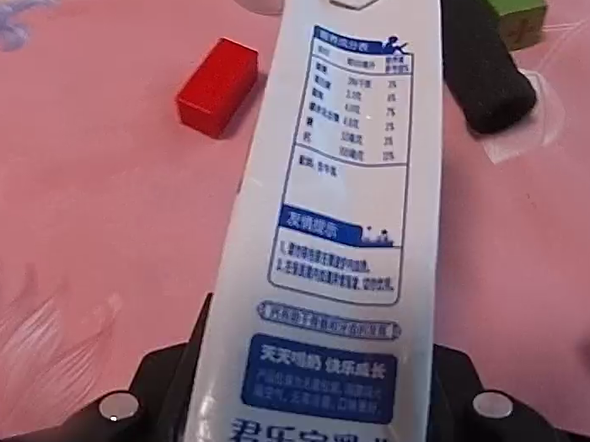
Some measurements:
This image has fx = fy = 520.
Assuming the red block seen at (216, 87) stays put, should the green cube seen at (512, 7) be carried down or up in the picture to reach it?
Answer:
Down
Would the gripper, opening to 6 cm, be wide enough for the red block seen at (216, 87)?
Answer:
Yes
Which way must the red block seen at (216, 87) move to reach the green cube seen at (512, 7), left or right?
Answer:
Right
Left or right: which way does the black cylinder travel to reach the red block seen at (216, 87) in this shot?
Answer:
Left
